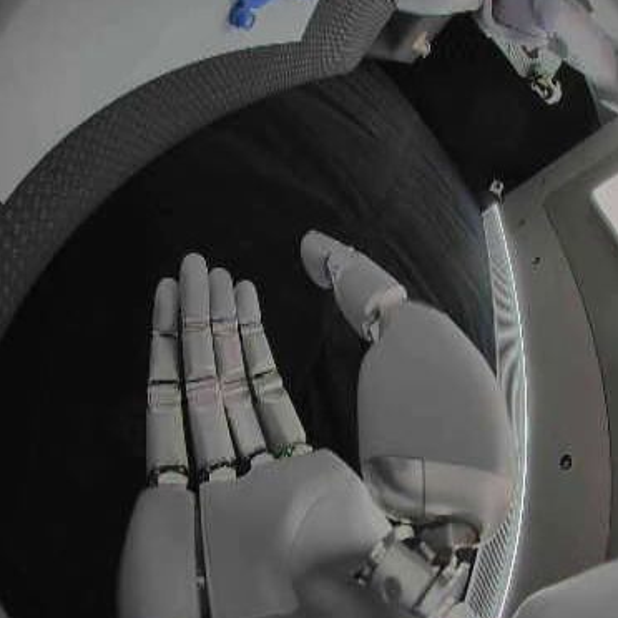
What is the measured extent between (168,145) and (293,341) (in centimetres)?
49.6

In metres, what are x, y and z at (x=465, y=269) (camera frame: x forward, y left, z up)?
(1.551, -1.270, 0.270)

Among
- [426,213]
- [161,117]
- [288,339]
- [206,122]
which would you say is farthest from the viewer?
[426,213]

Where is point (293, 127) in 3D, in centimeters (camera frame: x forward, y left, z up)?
(95.8, 7.8, 70.6)

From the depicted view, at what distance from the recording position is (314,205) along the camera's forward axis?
862 mm

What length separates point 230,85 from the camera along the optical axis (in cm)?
23.4

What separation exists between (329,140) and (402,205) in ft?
1.782

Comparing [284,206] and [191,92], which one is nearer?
[191,92]

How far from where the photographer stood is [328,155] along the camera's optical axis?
1.021m

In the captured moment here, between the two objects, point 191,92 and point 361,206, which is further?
point 361,206

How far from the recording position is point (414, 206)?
134.9cm

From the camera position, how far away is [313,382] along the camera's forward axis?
0.625m

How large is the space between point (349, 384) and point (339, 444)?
0.154m

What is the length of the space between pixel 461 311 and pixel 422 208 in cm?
63.2

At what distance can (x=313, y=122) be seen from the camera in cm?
105.8

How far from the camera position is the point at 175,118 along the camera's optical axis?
0.195m

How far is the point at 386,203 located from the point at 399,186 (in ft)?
0.938

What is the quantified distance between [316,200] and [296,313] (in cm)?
42.5

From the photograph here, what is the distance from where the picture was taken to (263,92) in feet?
1.027

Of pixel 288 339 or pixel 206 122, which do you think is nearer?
pixel 206 122

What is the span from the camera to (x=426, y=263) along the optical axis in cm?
120.2

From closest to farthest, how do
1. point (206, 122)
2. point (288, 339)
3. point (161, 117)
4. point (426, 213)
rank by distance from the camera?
point (161, 117) < point (206, 122) < point (288, 339) < point (426, 213)

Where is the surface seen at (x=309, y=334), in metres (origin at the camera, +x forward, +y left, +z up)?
(0.669, -0.003, -0.062)
